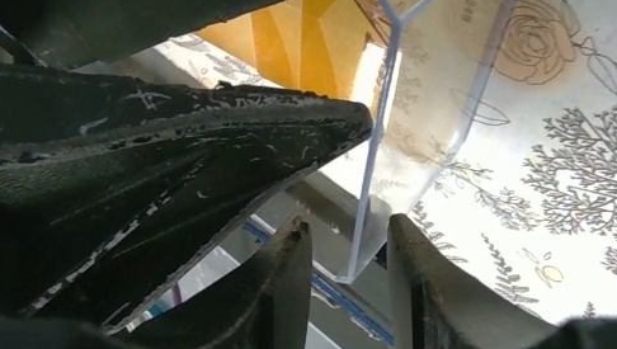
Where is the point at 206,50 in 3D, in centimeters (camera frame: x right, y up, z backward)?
(-4.4, 5.5, -24.3)

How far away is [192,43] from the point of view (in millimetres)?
250

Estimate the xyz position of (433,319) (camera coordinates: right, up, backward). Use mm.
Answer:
(18, -20, -77)

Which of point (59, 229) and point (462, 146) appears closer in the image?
point (59, 229)

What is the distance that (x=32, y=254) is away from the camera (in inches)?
4.27

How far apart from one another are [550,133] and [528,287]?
0.244 feet

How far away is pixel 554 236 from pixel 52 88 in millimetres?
154

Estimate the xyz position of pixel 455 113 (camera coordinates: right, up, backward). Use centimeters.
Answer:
(4.6, 1.9, -17.0)

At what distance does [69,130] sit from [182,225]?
0.04 m

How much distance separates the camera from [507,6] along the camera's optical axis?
0.447 ft

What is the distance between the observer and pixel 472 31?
0.14 metres

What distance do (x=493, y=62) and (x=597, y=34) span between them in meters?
0.03

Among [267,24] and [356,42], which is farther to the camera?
[267,24]

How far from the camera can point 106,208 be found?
107 mm

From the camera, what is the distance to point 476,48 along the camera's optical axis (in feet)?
0.48

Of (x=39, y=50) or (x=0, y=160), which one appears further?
(x=39, y=50)

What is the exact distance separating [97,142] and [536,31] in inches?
4.24

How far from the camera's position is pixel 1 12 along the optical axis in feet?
0.45

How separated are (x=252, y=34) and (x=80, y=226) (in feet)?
0.35

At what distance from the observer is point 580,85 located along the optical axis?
5.36 inches

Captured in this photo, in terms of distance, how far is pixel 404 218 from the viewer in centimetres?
13.6

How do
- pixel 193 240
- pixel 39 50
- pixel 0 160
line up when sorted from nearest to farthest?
pixel 0 160, pixel 193 240, pixel 39 50

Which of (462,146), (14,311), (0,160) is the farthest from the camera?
(462,146)
